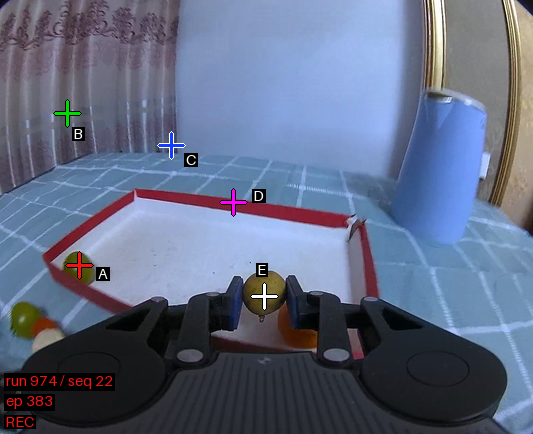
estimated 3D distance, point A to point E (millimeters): 195
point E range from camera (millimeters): 117
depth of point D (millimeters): 318
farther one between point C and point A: point C
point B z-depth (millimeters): 768
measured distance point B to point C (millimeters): 664
